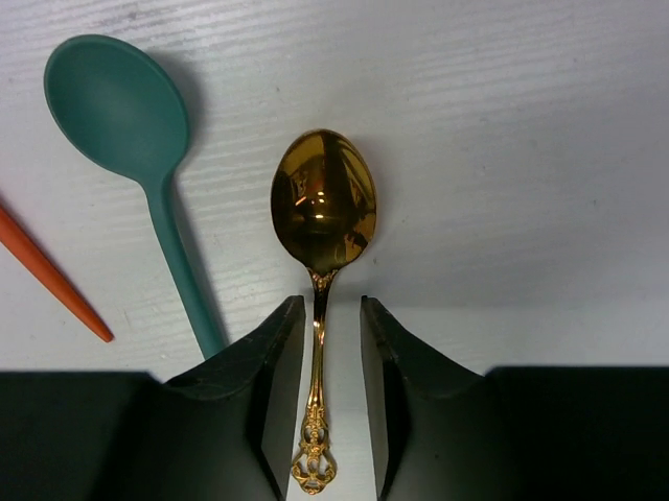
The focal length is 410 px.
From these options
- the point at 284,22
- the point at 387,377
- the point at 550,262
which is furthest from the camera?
the point at 550,262

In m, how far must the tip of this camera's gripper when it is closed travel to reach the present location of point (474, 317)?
0.05

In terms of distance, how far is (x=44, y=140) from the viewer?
0.14 m

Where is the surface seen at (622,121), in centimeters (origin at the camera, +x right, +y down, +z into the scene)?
(9.0, -3.9, 12.5)

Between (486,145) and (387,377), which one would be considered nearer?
(387,377)

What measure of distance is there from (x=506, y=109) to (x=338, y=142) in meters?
0.06

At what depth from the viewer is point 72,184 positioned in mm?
145

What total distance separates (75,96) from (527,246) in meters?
0.15

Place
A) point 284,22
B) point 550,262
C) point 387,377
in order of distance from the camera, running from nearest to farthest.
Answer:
point 387,377
point 284,22
point 550,262

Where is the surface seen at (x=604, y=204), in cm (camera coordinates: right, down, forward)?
(9.0, -1.5, 13.5)

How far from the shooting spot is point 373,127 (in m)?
0.13

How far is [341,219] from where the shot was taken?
0.12 m

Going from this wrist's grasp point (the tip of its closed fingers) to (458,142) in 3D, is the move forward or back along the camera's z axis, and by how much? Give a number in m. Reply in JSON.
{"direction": "back", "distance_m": 0.018}

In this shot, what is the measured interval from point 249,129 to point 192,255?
51 millimetres

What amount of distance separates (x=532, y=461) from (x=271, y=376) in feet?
0.18

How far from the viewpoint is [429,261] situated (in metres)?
0.15

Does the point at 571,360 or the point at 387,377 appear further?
the point at 571,360

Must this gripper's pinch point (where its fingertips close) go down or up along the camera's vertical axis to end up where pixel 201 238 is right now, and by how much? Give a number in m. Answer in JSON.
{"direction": "up", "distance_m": 0.025}

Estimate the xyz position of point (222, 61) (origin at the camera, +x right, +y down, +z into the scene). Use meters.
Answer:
(-0.034, -0.058, 0.127)

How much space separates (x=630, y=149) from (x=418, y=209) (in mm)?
68

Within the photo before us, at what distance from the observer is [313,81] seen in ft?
0.42

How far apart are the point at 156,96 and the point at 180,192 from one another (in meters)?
0.03

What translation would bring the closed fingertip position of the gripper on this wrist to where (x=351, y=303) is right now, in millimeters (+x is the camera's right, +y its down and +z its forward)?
(8, -1, 5)

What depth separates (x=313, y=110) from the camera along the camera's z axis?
5.14 inches

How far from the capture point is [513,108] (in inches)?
4.97

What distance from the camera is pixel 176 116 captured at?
125 millimetres

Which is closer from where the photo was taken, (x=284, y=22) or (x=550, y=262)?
(x=284, y=22)
